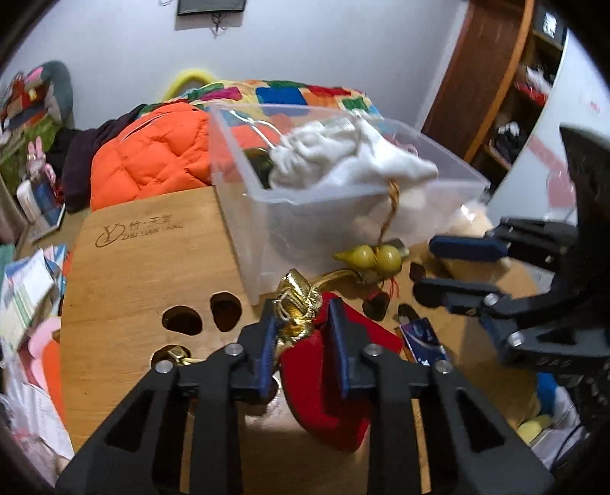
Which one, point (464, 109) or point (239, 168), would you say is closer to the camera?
point (239, 168)

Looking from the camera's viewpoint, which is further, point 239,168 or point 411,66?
point 411,66

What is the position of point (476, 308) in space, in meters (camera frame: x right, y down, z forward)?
(0.088, 0.032, 0.093)

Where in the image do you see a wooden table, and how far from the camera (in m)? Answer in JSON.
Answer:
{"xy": [145, 274], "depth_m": 0.132}

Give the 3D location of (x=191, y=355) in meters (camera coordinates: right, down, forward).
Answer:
(-0.062, 0.059, 0.106)

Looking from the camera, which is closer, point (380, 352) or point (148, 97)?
point (380, 352)

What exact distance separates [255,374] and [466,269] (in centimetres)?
18.1

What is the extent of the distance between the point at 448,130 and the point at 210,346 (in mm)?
2433

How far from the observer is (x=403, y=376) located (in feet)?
0.207

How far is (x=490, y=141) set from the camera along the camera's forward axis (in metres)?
1.022

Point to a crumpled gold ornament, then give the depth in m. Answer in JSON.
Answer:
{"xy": [297, 301], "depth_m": 0.113}

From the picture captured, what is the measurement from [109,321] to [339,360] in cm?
13.7

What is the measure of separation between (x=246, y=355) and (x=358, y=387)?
0.134 feet

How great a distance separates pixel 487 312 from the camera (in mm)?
86

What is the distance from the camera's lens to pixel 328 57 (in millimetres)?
1269

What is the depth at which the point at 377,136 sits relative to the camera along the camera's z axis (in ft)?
0.382

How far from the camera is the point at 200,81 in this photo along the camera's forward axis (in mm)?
1092

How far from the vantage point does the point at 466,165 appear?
8.39 inches

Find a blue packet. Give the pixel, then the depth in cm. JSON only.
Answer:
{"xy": [423, 339], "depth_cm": 11.9}

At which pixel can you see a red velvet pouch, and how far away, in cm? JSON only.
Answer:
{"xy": [324, 385], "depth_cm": 9.4}

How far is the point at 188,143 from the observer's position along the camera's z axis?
0.252m
